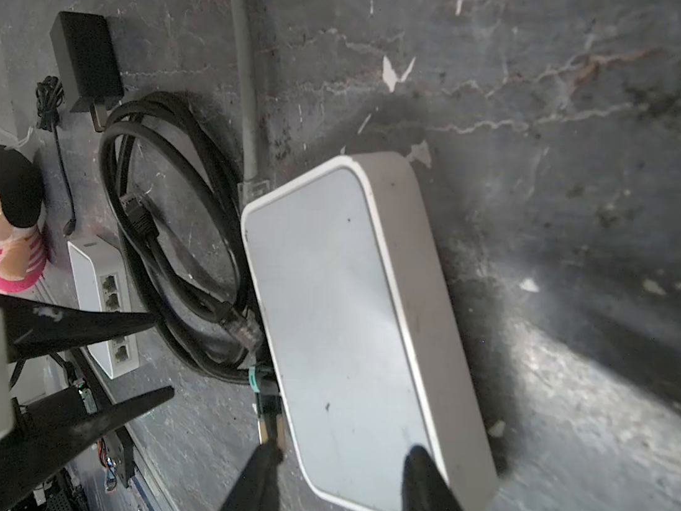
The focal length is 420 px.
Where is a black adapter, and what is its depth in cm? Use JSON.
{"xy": [82, 43], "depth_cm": 25.7}
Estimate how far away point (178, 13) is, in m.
0.20
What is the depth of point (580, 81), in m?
0.09
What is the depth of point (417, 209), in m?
0.12
